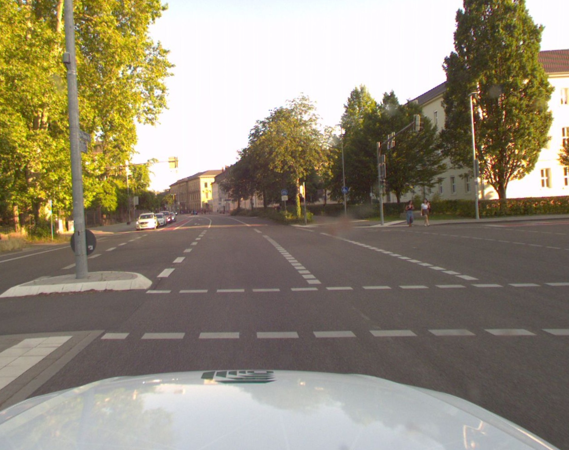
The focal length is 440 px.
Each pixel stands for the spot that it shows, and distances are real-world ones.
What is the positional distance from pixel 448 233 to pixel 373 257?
9.09 meters

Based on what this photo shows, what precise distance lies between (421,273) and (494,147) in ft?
90.8

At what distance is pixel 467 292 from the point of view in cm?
808

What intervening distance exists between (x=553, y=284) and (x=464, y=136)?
30339 mm

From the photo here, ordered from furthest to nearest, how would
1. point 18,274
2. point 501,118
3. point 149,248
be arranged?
point 501,118
point 149,248
point 18,274

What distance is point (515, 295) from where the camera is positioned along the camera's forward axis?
786 cm

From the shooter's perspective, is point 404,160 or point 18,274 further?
point 404,160

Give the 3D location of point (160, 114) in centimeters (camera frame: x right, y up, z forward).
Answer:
(-1014, 877, 3432)

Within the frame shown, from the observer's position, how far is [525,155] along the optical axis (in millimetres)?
35953

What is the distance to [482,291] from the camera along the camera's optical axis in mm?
8174

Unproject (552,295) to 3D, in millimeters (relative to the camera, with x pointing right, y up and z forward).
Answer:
(4281, -1113, 7866)

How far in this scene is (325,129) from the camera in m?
35.2

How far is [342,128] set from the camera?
135 ft

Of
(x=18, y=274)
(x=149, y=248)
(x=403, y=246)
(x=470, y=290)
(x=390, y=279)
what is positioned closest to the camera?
(x=470, y=290)

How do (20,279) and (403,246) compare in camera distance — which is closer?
(20,279)

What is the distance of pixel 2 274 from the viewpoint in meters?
11.7

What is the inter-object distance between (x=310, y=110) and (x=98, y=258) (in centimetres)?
2557

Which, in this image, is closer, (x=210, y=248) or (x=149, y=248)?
(x=210, y=248)

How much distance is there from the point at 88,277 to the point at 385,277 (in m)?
6.32

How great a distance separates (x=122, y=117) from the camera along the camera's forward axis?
33.5m

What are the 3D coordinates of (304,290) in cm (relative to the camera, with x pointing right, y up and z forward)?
(30, -116, 810)

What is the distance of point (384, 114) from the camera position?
4016cm

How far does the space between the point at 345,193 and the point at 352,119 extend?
8082 mm
